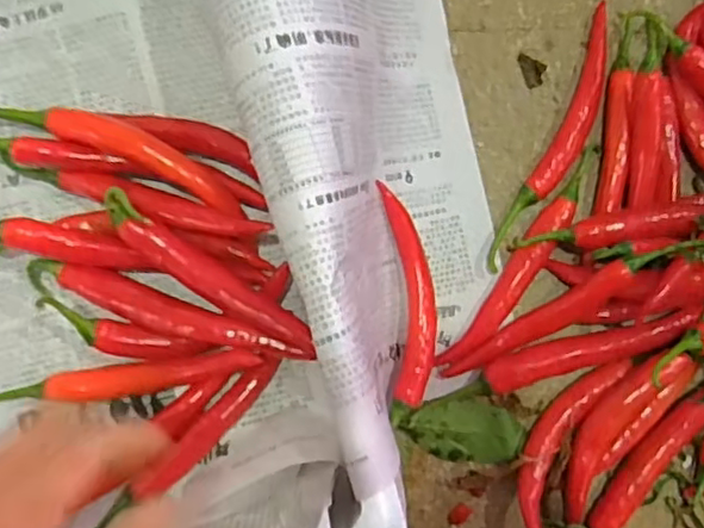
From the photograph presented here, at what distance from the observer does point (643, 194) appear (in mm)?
435

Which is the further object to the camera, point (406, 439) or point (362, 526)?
point (406, 439)

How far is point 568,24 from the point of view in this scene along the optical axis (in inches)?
18.37

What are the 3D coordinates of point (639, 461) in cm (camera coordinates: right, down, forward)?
(18.3, 12.6, 42.6)

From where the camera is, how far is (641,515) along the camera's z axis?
43.7 centimetres

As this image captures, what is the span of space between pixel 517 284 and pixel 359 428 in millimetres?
153

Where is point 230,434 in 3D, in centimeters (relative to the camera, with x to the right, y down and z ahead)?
(-7.0, 10.3, 44.1)

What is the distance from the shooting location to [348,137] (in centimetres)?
37.8

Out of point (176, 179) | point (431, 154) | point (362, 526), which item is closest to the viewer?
point (362, 526)

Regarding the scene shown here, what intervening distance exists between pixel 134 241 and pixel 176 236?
23 millimetres

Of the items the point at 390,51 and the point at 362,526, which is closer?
the point at 362,526

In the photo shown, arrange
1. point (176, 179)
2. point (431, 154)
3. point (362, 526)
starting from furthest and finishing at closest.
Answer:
point (431, 154), point (176, 179), point (362, 526)

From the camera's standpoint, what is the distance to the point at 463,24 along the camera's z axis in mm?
473

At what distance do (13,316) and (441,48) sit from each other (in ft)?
1.01

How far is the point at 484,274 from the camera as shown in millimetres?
458

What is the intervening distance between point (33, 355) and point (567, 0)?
0.40 metres

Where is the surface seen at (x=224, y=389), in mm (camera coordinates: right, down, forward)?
(-72, 75, 437)

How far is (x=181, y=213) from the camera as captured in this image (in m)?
0.42

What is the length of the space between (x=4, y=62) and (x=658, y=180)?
405 mm

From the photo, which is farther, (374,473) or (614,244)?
(614,244)

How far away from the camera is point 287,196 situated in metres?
0.35

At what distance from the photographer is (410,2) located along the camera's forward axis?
46.5 cm

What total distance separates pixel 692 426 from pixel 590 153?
0.19 meters
